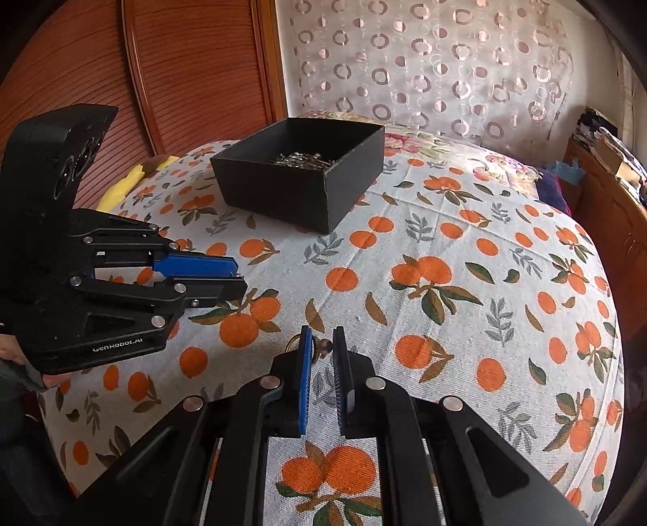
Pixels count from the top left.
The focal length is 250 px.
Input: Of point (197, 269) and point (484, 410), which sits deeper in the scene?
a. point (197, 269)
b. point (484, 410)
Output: a
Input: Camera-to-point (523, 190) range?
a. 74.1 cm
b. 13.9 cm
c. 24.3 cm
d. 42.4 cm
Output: a
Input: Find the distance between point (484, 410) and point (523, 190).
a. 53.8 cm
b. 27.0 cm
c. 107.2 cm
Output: c
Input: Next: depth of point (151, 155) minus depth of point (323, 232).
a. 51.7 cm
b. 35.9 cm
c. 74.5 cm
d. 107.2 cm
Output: a
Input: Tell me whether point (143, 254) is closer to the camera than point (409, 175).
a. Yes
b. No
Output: a
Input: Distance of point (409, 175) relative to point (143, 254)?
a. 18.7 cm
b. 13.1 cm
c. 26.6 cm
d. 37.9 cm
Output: c
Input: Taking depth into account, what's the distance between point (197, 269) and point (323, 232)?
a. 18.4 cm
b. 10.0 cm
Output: b
